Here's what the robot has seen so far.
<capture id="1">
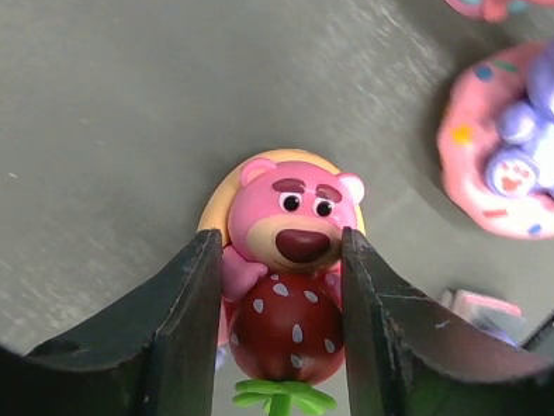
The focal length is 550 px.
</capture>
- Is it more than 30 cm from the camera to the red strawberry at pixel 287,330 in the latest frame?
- no
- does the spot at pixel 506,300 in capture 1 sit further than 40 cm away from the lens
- no
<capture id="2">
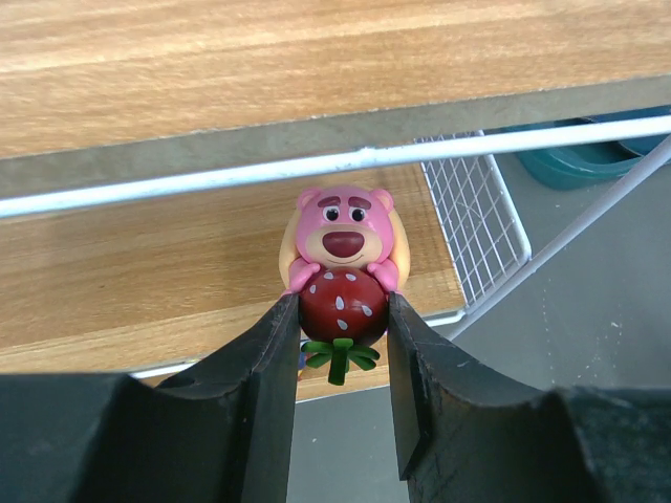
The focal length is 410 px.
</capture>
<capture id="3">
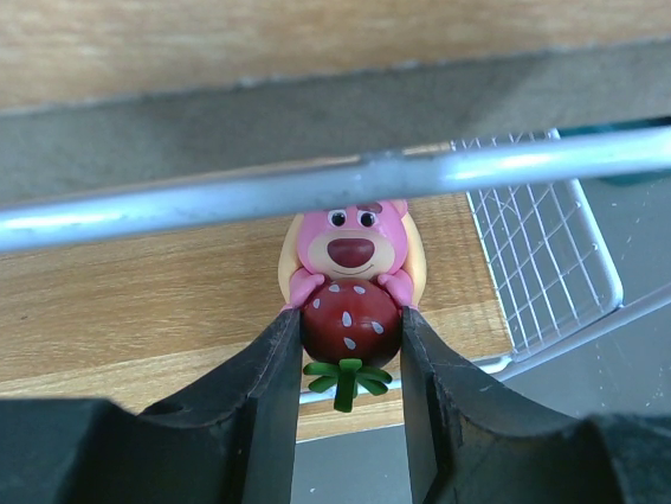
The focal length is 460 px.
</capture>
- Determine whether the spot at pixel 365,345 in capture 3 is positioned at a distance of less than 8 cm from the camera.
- no
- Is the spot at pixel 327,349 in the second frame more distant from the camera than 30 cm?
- no
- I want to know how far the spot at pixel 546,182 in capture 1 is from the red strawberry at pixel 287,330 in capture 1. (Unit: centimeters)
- 9.1 cm
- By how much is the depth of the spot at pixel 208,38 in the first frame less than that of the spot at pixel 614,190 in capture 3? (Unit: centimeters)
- 33.3 cm
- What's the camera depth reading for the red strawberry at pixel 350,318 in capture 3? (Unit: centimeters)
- 13.6 cm
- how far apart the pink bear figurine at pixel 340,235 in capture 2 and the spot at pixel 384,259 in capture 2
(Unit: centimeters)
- 2.1 cm
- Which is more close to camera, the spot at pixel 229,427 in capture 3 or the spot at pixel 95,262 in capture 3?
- the spot at pixel 229,427 in capture 3
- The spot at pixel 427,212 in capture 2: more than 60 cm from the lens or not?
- no
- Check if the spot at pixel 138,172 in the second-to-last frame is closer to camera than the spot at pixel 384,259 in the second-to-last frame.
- yes
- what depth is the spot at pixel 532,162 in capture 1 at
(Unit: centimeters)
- 15.3 cm
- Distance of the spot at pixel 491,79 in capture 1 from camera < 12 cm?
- no
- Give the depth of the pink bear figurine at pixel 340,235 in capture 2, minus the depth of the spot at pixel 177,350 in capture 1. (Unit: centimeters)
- 5.8 cm
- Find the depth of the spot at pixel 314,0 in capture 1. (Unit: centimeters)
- 17.0 cm
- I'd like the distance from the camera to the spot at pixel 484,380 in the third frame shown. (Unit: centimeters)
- 8.8 cm
